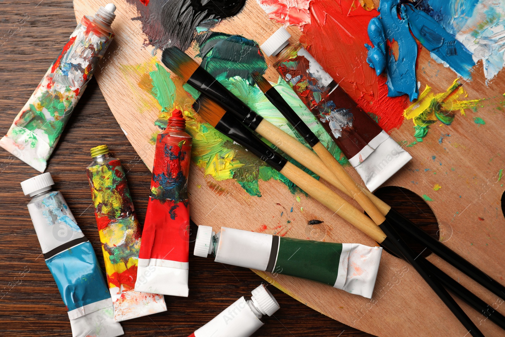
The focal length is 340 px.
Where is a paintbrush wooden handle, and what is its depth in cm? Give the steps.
Location: (312, 160)
Edge pixels: (259, 124), (387, 213)
Size in pixels = sqrt((387 - 259)^2 + (213 - 124)^2) = 156 px
Actual size: about 10.0 cm
Depth = focal length * actual size / size in pixels = 340 * 10.0 / 156 = 21.8 cm
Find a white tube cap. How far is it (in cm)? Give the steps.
Location: (37, 184)
Edge pixels: (22, 190), (52, 178)
Size in pixels = sqrt((52 - 22)^2 + (190 - 178)^2) = 32 px
Actual size: about 2.1 cm
Depth = focal length * actual size / size in pixels = 340 * 2.1 / 32 = 22.3 cm
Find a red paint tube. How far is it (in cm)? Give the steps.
Location: (166, 215)
Edge pixels: (160, 293), (175, 109)
Size in pixels = sqrt((175 - 160)^2 + (293 - 109)^2) = 185 px
Actual size: about 11.8 cm
Depth = focal length * actual size / size in pixels = 340 * 11.8 / 185 = 21.7 cm
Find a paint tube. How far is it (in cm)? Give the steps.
Location: (295, 257)
Edge pixels: (196, 239), (377, 271)
Size in pixels = sqrt((377 - 196)^2 + (271 - 239)^2) = 184 px
Actual size: about 11.6 cm
Depth = focal length * actual size / size in pixels = 340 * 11.6 / 184 = 21.4 cm
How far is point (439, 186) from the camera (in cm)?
22.5
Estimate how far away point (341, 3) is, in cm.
22.5
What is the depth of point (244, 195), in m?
0.230
